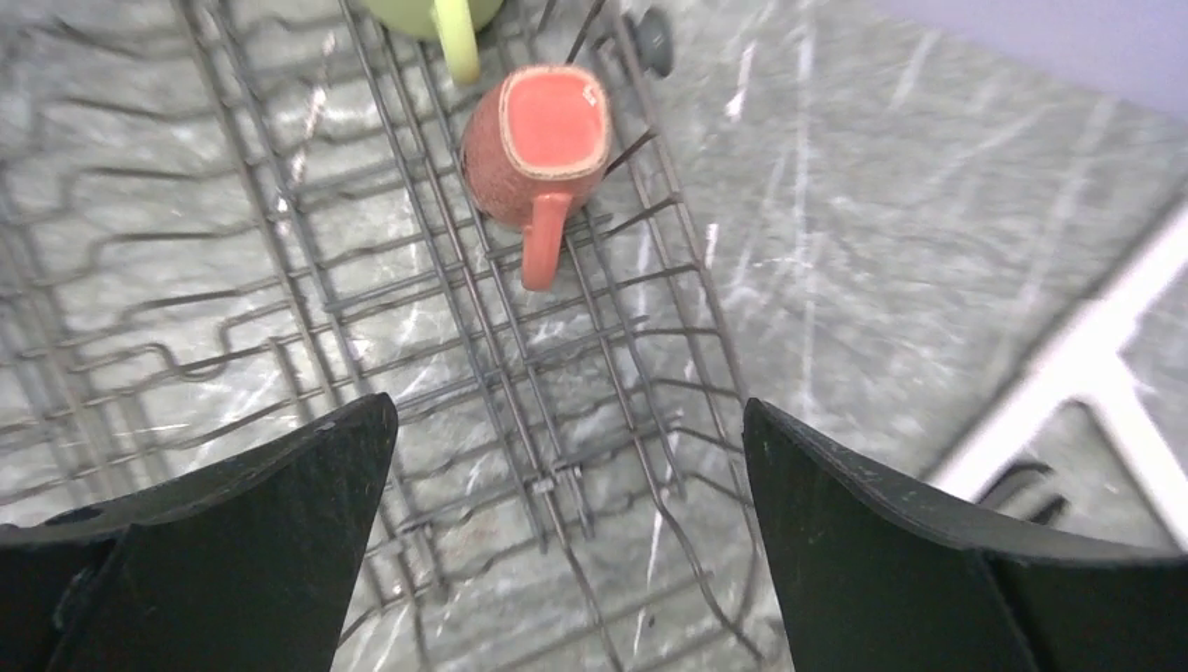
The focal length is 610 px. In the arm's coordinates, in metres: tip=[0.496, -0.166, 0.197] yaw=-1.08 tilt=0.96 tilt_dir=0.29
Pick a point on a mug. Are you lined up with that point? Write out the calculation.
Mug: at (538, 126)
Where the gripper would land if lowered straight down: (491, 385)
Offset right in the image ≈ 0.005 m
Offset up in the image ≈ 0.101 m
Image right, in the arm's axes = (cos(yaw), sin(yaw)) = (cos(-1.08), sin(-1.08)) = (0.471, -0.882)
Image up, in the arm's axes = (-sin(yaw), cos(yaw)) = (0.882, 0.471)
Move = offset right · image right + offset up · image up = 0.005 · (0.471, -0.882) + 0.101 · (0.882, 0.471) = (0.091, 0.043) m
New position = tip + move = (0.496, -0.166) + (0.091, 0.043) = (0.587, -0.123) m
Length of the move = √(0.091² + 0.043²) = 0.101 m
Lined up (within 0.02 m)? 0.101 ≥ 0.02, so no
